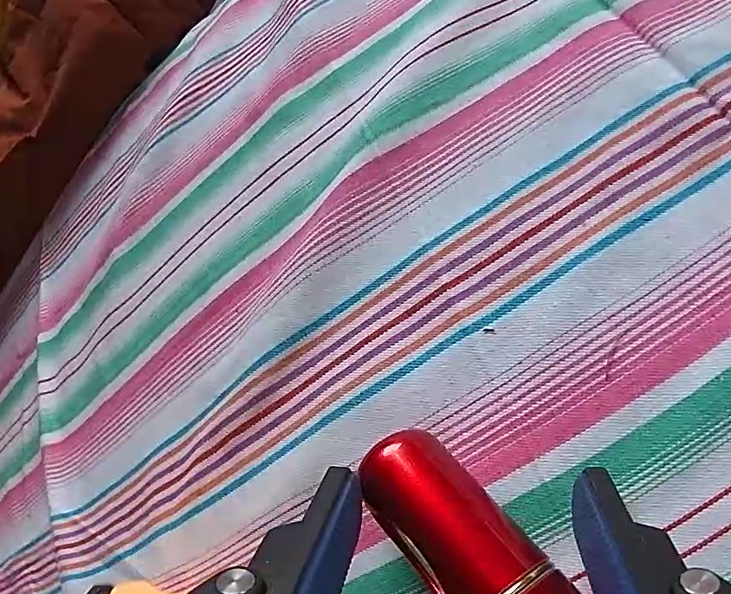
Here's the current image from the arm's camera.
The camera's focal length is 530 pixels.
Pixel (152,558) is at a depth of 0.182 m.
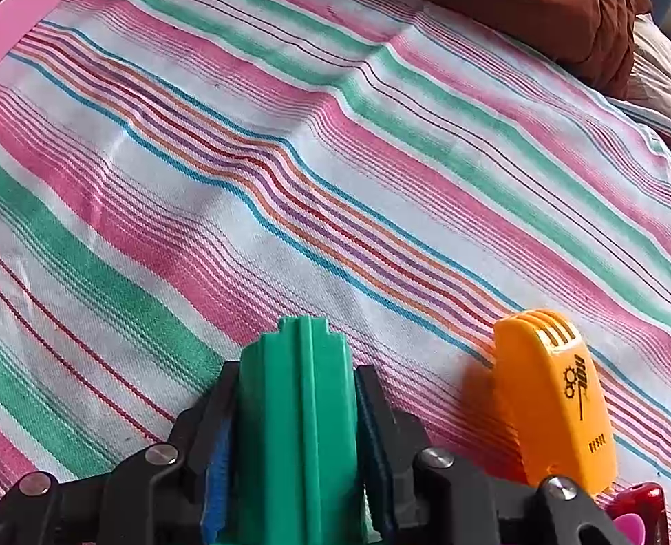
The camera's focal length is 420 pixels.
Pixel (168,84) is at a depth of 0.161 m.
